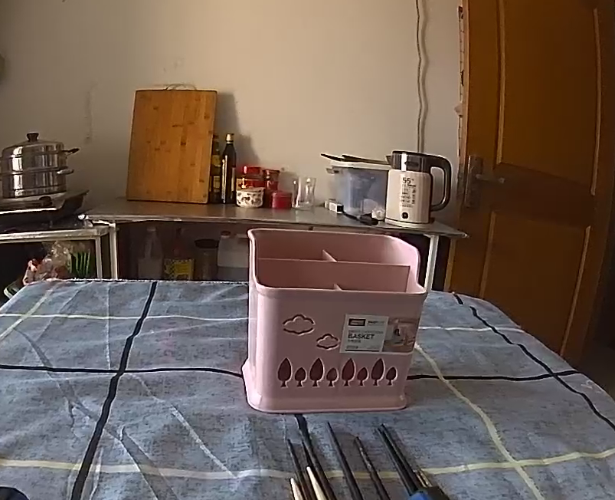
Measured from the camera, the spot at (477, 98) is 1.54 metres away.
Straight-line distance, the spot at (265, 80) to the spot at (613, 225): 1.56 metres.
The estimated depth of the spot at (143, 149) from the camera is 1.68 metres.
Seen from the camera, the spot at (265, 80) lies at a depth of 1.76 metres.
